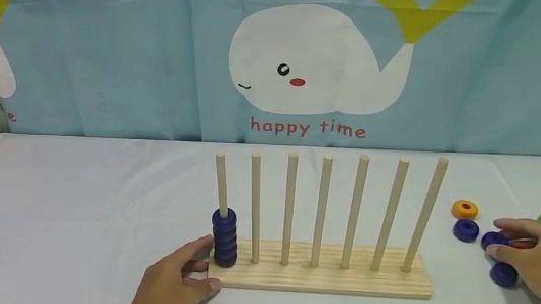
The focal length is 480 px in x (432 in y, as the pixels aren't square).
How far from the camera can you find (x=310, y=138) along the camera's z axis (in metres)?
0.805

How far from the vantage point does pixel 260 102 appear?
2.454ft

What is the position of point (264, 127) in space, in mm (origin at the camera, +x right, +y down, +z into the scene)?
(-10, -45, 784)

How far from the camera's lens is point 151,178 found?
735 millimetres

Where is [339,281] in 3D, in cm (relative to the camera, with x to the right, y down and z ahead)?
(7.9, 17.1, 62.3)

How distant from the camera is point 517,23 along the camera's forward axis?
0.647 m

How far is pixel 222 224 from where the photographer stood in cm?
55.9

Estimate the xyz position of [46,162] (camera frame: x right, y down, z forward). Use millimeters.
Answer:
(-365, 22, 743)

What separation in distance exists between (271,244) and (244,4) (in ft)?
1.161

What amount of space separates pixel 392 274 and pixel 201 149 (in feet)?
1.161

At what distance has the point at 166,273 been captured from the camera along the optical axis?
1.761ft

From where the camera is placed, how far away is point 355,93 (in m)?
0.728

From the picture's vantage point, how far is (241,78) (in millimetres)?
715

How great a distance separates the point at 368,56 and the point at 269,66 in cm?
13.6

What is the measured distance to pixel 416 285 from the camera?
2.070 ft

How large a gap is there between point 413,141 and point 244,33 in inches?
13.37
